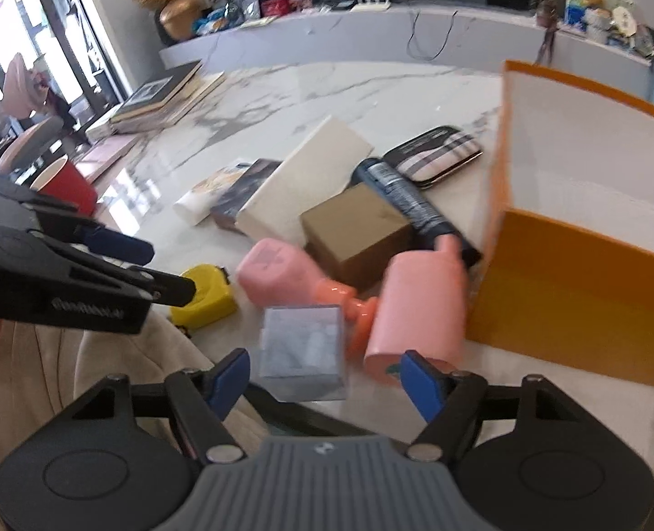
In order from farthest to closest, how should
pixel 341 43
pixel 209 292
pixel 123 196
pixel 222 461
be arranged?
pixel 341 43 > pixel 123 196 > pixel 209 292 > pixel 222 461

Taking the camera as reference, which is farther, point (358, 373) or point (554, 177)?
point (554, 177)

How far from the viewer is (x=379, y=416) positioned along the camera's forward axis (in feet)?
0.635

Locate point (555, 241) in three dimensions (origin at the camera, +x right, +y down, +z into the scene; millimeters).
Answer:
(96, -11, 120)

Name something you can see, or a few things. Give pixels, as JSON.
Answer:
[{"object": "clear packet", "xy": [301, 353]}]

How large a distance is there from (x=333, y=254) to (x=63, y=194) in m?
0.398

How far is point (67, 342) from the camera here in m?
0.155

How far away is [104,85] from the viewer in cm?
215.0

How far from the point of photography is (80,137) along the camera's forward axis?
1.551 metres

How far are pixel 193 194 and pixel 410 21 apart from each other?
1602 mm

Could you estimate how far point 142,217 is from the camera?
37.6 cm

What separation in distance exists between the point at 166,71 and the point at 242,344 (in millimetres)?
716

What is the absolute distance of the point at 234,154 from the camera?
0.419m

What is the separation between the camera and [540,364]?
188 mm

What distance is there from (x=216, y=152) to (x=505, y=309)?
0.403m

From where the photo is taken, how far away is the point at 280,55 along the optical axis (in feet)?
5.821

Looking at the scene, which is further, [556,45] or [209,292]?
[556,45]

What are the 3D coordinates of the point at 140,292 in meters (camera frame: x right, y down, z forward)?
(-0.081, 0.011, 0.133)
